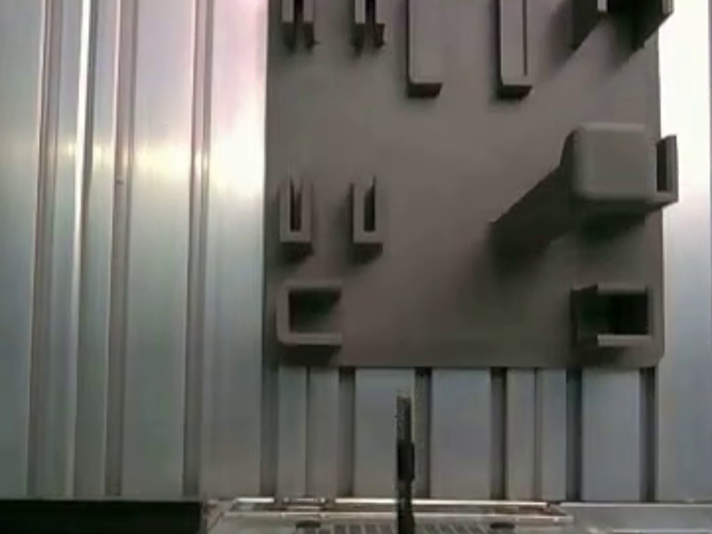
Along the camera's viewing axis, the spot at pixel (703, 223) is 41.9 cm out.
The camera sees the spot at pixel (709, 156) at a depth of 42.5 cm.
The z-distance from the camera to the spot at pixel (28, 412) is 39.4 cm.
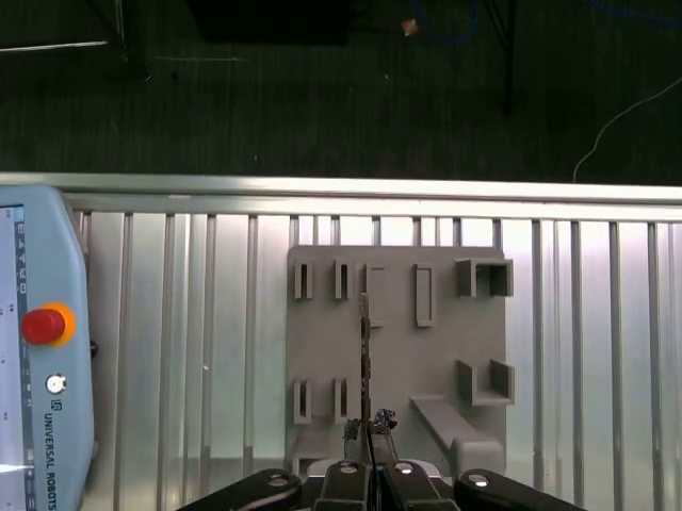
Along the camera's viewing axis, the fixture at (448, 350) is 39.8 cm out.
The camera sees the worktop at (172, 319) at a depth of 39.8 cm.
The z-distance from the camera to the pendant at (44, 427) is 35.0 cm.
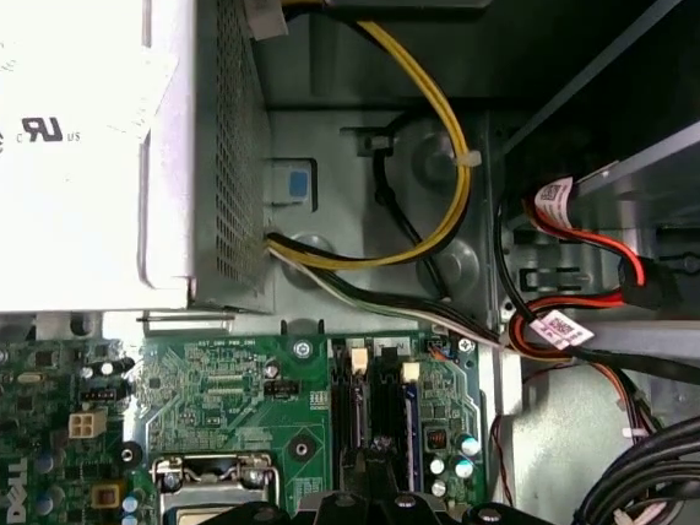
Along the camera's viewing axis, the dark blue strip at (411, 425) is 19.7 cm out.
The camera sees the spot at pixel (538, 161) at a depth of 18.4 cm.
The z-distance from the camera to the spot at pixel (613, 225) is 22.5 cm.
